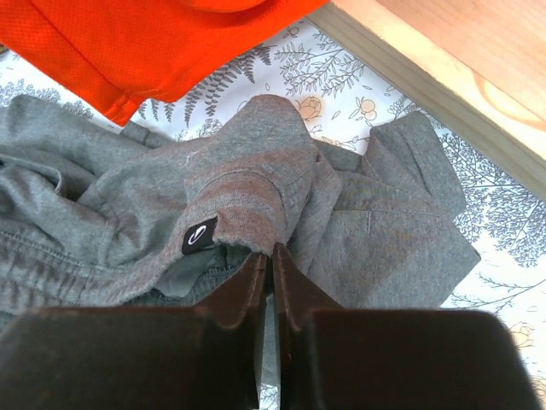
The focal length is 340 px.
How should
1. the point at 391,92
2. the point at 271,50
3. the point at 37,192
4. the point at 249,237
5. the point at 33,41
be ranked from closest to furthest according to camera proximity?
the point at 249,237 < the point at 33,41 < the point at 37,192 < the point at 391,92 < the point at 271,50

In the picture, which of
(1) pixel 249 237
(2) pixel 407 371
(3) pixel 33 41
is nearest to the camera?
(2) pixel 407 371

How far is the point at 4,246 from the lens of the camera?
0.713 ft

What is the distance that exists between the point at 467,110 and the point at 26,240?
29.6cm

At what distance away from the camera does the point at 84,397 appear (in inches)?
1.15

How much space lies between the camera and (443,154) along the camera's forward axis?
225 mm

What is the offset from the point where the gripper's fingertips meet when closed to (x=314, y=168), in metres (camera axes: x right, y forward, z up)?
(0.025, 0.046, 0.042)

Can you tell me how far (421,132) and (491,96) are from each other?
4.8 cm

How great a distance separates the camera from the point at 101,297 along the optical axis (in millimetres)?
230

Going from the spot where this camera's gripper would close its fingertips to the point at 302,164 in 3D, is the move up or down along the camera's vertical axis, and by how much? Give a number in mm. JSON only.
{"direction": "up", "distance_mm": 43}

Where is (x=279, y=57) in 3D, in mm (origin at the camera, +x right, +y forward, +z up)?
(5, 270, 122)

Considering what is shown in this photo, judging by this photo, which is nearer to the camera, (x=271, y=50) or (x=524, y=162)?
(x=524, y=162)

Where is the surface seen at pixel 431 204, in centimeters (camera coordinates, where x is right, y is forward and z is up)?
(10.2, 21.5, 0.3)

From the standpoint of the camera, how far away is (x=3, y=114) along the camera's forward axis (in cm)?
29.2

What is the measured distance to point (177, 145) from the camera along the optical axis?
9.45 inches

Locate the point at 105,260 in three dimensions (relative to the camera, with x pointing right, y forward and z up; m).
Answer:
(-0.118, 0.234, -0.036)

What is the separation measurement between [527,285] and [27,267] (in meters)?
0.34

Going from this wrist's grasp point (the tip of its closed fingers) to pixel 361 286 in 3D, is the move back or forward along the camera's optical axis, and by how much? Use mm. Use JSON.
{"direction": "forward", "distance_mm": 55}

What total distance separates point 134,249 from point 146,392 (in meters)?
0.22

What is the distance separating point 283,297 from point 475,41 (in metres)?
0.24

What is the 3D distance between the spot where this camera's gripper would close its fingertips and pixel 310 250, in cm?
5.6

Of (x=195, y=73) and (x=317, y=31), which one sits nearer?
(x=195, y=73)

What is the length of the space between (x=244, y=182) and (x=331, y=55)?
158 mm

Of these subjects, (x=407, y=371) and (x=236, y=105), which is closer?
(x=407, y=371)

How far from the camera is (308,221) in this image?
0.20 meters

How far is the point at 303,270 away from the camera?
0.20 meters

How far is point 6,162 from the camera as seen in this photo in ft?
0.79
